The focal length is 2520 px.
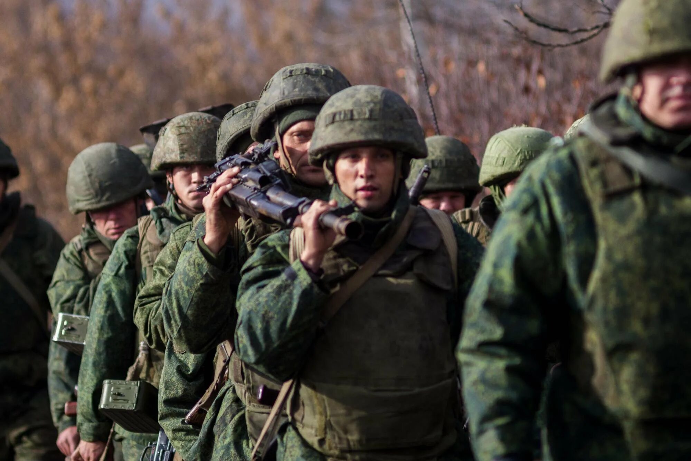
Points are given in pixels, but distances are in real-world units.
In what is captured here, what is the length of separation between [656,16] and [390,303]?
2139 mm

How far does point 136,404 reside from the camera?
13664 millimetres

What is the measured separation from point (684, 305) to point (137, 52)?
67.6 metres

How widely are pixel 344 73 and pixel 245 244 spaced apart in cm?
2799

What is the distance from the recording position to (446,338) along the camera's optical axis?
9156mm

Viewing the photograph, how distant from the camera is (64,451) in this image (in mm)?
16516

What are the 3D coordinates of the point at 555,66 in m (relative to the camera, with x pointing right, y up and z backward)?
(2.25, 1.76, -27.00)

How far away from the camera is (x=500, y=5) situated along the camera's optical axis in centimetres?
2217

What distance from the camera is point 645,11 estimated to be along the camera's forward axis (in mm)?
7230

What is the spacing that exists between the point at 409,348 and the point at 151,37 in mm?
66808

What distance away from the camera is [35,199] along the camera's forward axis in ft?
205

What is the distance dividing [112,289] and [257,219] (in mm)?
3460

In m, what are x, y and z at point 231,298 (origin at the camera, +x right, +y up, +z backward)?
(-0.50, -0.30, -11.00)

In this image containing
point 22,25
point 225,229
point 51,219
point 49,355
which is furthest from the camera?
point 22,25

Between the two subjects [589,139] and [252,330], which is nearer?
[589,139]

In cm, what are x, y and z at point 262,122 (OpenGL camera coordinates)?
(-38, 50, -1162)

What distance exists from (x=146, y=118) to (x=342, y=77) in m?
57.0

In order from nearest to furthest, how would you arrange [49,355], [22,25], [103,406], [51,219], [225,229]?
[225,229] < [103,406] < [49,355] < [51,219] < [22,25]

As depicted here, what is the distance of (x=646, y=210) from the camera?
7.02m

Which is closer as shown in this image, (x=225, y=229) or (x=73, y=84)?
(x=225, y=229)

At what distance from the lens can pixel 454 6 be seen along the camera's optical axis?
34250 millimetres

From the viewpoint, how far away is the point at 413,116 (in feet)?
31.4

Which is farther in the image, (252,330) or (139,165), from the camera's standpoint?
(139,165)
